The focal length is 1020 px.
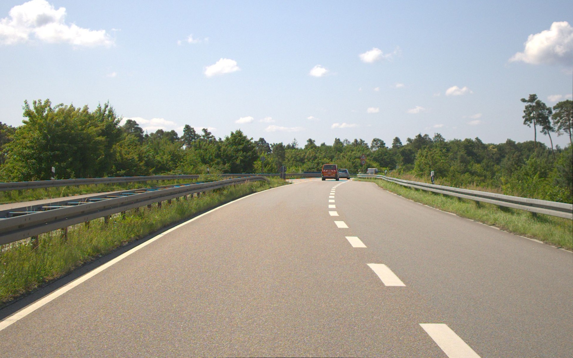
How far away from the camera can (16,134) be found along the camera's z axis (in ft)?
198

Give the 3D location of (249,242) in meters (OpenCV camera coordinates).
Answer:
(-0.68, 1.31, 19.98)

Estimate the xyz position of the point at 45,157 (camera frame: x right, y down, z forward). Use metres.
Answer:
(-14.15, -1.03, 60.62)

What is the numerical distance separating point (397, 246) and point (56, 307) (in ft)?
31.8

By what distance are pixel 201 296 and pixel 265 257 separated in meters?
5.15

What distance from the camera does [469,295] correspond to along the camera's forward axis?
481 inches

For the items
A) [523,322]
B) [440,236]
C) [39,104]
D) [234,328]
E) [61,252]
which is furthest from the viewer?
[39,104]

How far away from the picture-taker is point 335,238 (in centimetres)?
2143

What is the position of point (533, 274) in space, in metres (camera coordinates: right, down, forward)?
(3.60, 1.42, 14.78)

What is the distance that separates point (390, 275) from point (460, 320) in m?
4.09

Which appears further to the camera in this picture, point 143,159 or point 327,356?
point 143,159

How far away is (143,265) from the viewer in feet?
50.2

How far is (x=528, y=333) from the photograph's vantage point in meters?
9.48

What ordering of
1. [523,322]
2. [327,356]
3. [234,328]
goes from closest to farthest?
1. [327,356]
2. [234,328]
3. [523,322]

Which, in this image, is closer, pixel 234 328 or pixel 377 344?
pixel 377 344

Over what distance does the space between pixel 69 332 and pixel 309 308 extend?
278 cm

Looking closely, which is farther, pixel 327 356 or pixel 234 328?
pixel 234 328

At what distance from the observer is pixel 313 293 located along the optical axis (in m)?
12.3

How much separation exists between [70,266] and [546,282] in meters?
6.48

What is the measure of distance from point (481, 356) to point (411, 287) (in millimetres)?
4645

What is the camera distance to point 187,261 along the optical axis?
16069mm

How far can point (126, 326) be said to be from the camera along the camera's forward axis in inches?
378

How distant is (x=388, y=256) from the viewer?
1730 cm
